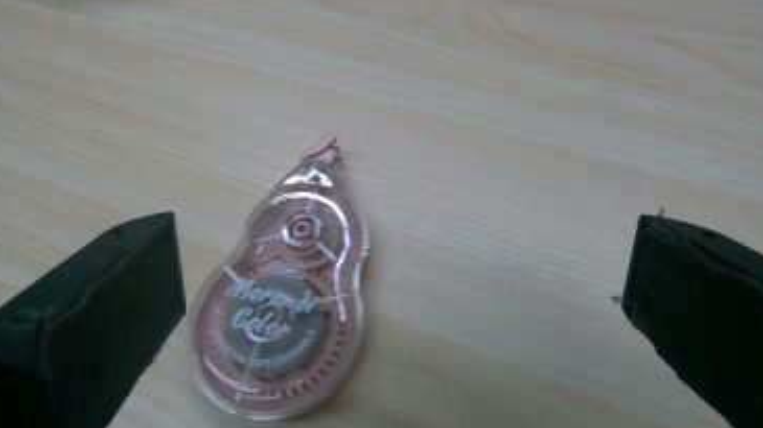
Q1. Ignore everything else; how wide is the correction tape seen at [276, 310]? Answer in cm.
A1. 4.6cm

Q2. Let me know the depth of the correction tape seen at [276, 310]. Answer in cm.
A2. 12.9cm

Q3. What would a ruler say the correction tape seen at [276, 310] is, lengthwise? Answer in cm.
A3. 6.9cm

